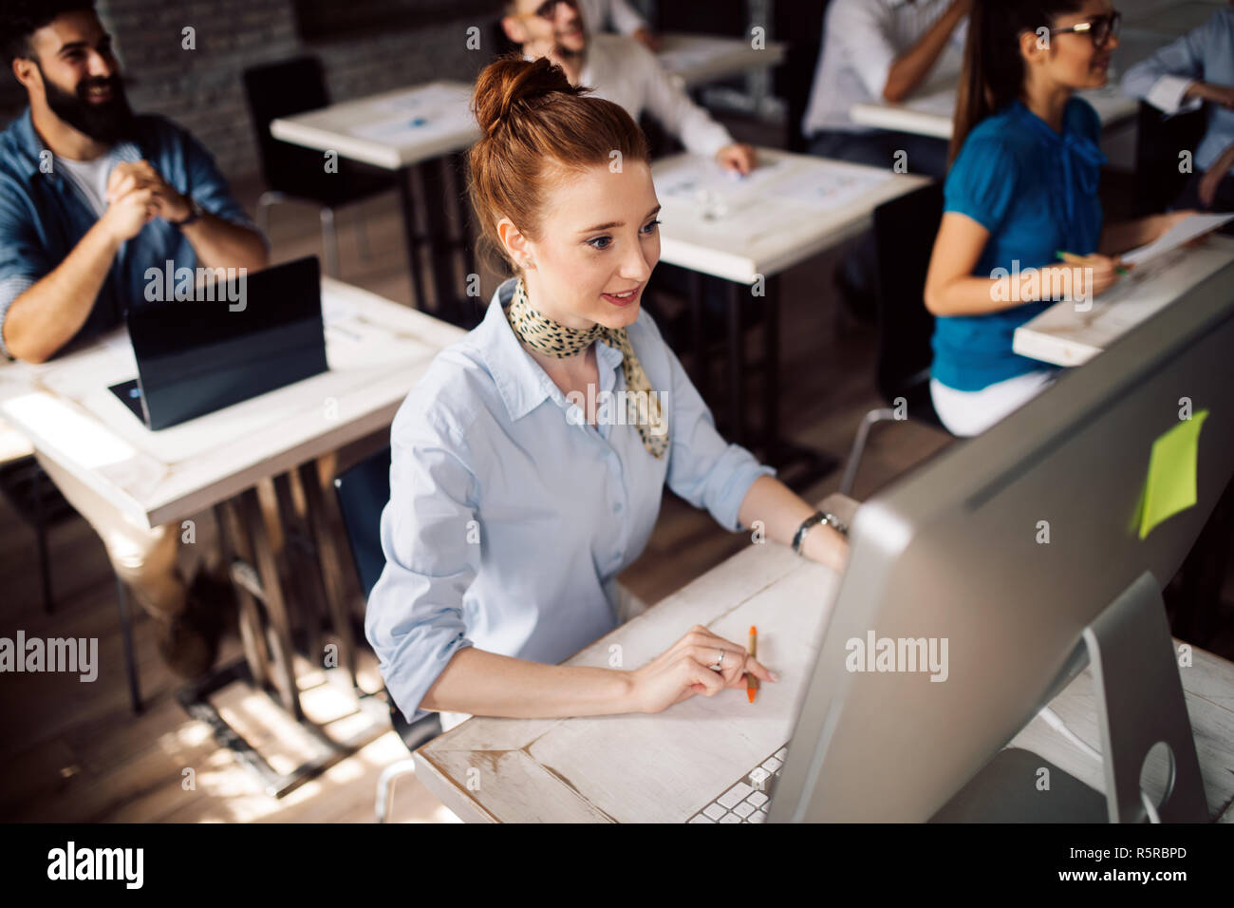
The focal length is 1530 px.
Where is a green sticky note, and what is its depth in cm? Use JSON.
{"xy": [1171, 473], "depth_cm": 113.8}
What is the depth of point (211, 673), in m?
2.406
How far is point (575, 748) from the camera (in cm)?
138.8
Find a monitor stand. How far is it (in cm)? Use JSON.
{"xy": [1121, 726], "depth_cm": 115.5}
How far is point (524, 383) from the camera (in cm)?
154.0
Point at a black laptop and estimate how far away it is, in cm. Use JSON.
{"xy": [225, 344], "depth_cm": 191.9}
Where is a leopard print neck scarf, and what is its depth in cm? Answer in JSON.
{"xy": [579, 342], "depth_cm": 157.2}
